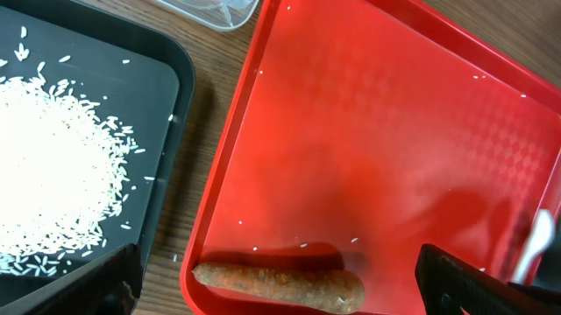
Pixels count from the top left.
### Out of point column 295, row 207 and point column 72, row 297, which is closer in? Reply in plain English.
Between point column 295, row 207 and point column 72, row 297, the one that comes first in depth is point column 72, row 297.

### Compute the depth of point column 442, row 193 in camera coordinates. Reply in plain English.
The range from the camera to point column 442, row 193 is 29.5 centimetres.

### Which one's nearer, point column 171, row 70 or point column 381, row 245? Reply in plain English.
Point column 171, row 70 and point column 381, row 245 differ in depth, and the closer of them is point column 171, row 70.

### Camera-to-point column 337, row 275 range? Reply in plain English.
The camera is separated from point column 337, row 275 by 24.5 centimetres.

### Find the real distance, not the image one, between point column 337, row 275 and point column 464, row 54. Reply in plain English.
The 3D distance between point column 337, row 275 and point column 464, row 54 comes to 24.1 centimetres.

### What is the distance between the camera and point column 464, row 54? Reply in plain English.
Seen from the camera, point column 464, row 54 lies at a depth of 27.2 centimetres.

